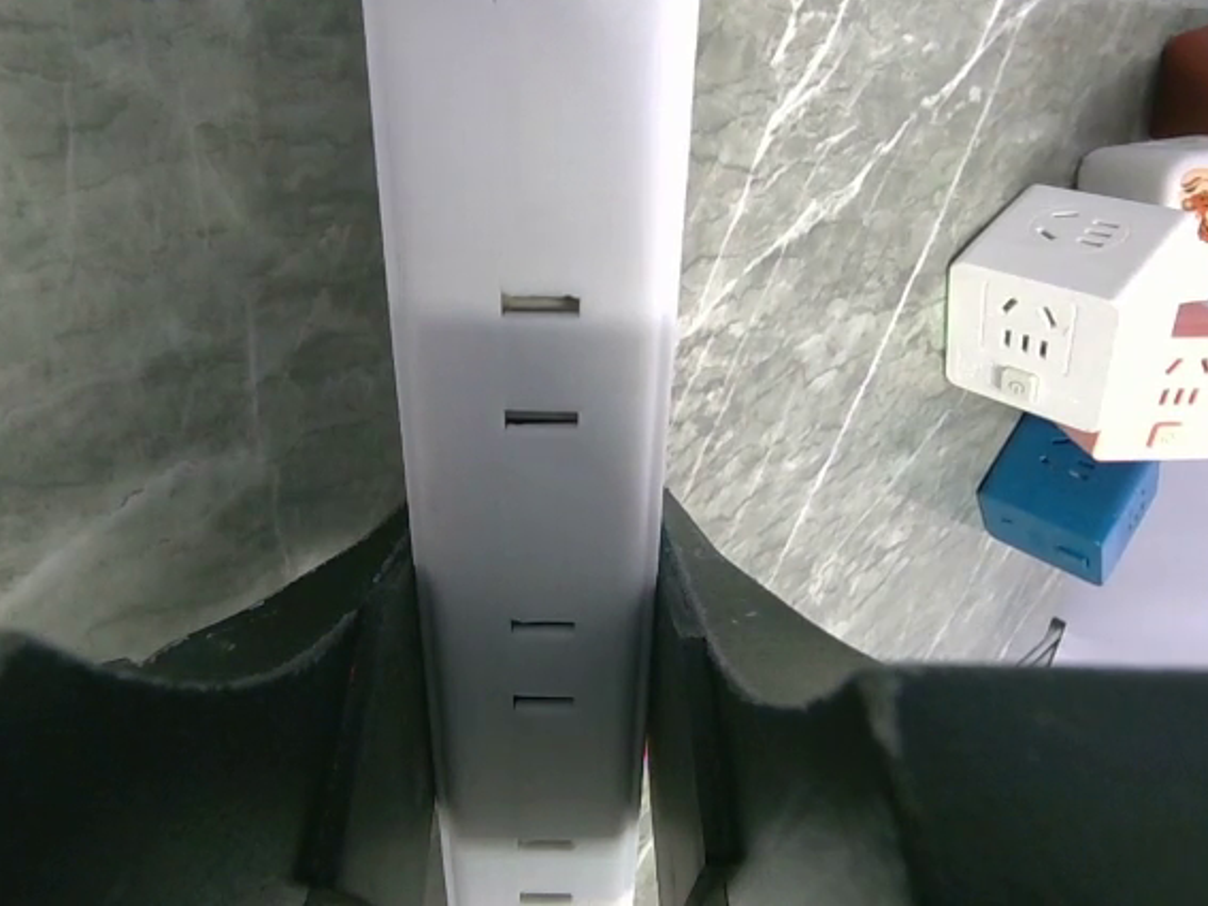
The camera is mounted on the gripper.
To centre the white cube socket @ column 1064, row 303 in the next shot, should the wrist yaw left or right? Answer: right
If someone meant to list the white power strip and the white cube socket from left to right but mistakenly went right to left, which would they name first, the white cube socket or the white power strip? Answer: the white cube socket
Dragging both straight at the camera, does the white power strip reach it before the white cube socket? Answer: yes
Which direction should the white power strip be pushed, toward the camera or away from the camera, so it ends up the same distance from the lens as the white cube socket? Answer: away from the camera
